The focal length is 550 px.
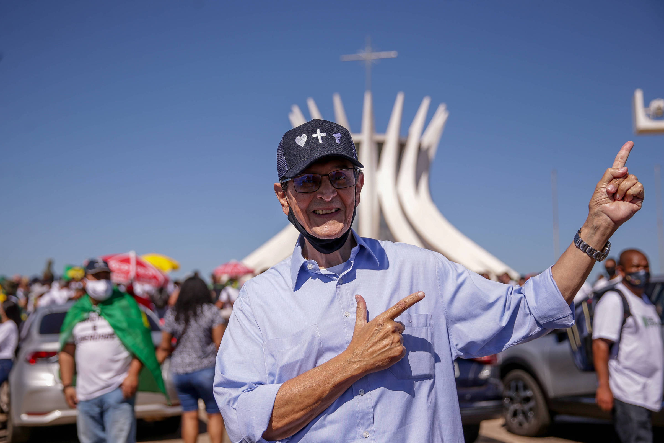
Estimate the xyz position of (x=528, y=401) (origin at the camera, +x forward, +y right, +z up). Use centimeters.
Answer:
(554, 198, -182)

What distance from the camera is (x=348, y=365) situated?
1.46m

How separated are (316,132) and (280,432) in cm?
87

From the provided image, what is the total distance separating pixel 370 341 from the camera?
147cm

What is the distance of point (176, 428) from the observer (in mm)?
6258

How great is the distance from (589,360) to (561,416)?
3.09m

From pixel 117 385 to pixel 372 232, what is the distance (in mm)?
24895

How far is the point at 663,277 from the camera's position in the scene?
510 centimetres

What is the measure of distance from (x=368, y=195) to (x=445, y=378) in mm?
27245

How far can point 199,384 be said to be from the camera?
446 centimetres

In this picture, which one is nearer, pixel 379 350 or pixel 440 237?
pixel 379 350

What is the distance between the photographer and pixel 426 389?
5.16ft

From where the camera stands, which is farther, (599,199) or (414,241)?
(414,241)

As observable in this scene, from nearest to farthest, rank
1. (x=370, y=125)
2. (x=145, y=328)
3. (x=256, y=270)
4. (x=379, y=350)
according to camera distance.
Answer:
1. (x=379, y=350)
2. (x=145, y=328)
3. (x=256, y=270)
4. (x=370, y=125)

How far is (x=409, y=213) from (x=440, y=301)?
2795 centimetres

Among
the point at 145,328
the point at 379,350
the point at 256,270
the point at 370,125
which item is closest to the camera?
the point at 379,350

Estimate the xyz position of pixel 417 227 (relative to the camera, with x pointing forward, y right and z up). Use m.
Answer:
(28.59, 4.43, -0.32)

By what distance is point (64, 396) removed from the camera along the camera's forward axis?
5.02m

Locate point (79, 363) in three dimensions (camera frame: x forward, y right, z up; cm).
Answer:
(379, -175, -98)

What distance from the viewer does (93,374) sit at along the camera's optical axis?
12.2 ft

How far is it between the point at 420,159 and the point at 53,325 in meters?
27.6

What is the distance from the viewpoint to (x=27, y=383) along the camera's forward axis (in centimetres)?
501
